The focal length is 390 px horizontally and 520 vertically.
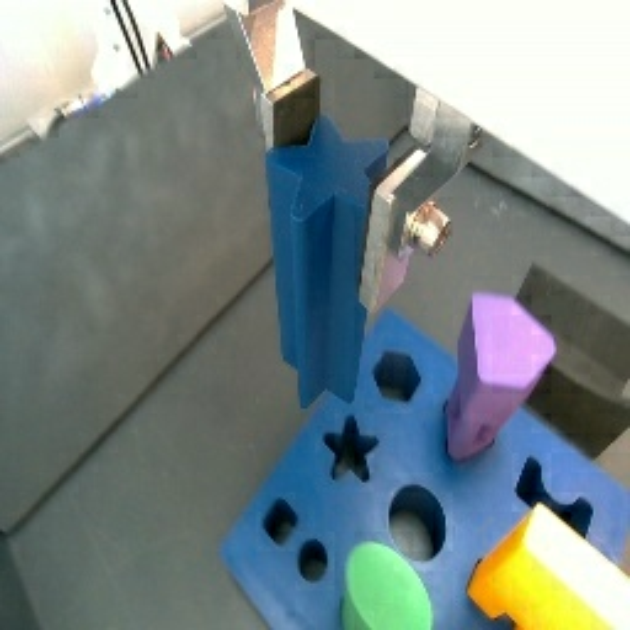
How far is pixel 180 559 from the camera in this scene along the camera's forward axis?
1.096 feet

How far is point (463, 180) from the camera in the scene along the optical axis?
0.56 metres

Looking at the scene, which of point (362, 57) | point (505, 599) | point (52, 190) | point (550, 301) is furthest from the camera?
point (362, 57)

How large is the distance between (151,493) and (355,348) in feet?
0.92

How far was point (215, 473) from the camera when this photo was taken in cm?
36.9

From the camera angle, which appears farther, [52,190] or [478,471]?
[52,190]

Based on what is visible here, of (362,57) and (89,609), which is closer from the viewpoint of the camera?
(89,609)

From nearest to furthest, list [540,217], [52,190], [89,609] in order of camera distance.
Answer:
[89,609], [52,190], [540,217]

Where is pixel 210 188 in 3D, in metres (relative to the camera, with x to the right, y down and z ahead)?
(-0.113, -0.113, 0.446)

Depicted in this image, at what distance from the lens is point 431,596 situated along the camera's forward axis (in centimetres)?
26.9

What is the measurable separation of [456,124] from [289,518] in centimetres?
29.0

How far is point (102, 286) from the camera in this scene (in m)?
0.39

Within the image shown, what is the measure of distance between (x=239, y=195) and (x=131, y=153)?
0.401 feet

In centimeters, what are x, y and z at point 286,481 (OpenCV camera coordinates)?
(-1.7, 10.0, 31.3)

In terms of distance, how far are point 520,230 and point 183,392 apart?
44.7 cm

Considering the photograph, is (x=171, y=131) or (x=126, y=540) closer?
(x=126, y=540)

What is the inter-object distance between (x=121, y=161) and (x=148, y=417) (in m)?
0.20

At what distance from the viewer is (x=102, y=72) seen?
1.834 ft

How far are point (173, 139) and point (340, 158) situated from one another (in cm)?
33.9

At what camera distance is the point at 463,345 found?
272 mm

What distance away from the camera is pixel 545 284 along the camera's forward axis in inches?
16.51

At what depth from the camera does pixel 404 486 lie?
1.005ft

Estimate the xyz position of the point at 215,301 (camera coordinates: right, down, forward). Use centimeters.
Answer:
(-10.8, -1.4, 45.1)
